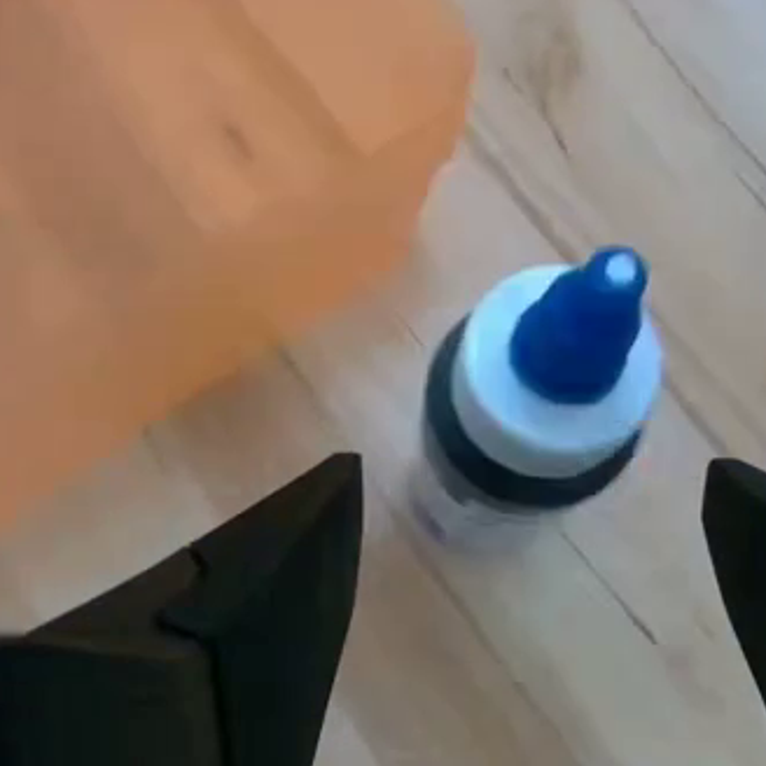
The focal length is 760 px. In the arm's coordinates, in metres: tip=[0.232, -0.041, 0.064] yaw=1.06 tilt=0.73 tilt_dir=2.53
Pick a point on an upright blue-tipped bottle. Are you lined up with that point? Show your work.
Upright blue-tipped bottle: at (535, 391)
Spot straight below the gripper: (537, 488)
Offset right in the picture ≈ -0.002 m
Offset up in the picture ≈ 0.010 m
Picture right, in the arm's axes = (cos(yaw), sin(yaw)) = (cos(1.06), sin(1.06)) = (0.489, 0.872)
Picture up, in the arm's axes = (-sin(yaw), cos(yaw)) = (-0.872, 0.489)
Move = offset right * picture right + offset up * picture up = -0.002 * (0.489, 0.872) + 0.010 * (-0.872, 0.489) = (-0.010, 0.003) m
Target = tip + move = (0.232, -0.041) + (-0.010, 0.003) = (0.222, -0.038) m
Length of the move = sqrt((-0.010)^2 + 0.003^2) = 0.010 m
Lined up (within 0.02 m)? 0.010 < 0.02, so yes
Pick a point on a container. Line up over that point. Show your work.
Container: at (22, 192)
Spot straight below the gripper: (537, 488)
Offset right in the picture ≈ -0.124 m
Offset up in the picture ≈ 0.092 m
Picture right, in the arm's axes = (cos(yaw), sin(yaw)) = (cos(1.06), sin(1.06)) = (0.489, 0.872)
Picture up, in the arm's axes = (-sin(yaw), cos(yaw)) = (-0.872, 0.489)
Move = offset right * picture right + offset up * picture up = -0.124 * (0.489, 0.872) + 0.092 * (-0.872, 0.489) = (-0.141, -0.063) m
Target = tip + move = (0.232, -0.041) + (-0.141, -0.063) = (0.091, -0.104) m
Length of the move = sqrt((-0.141)^2 + (-0.063)^2) = 0.154 m
Lined up to begin with (within 0.02 m)? 0.154 >= 0.02, so no
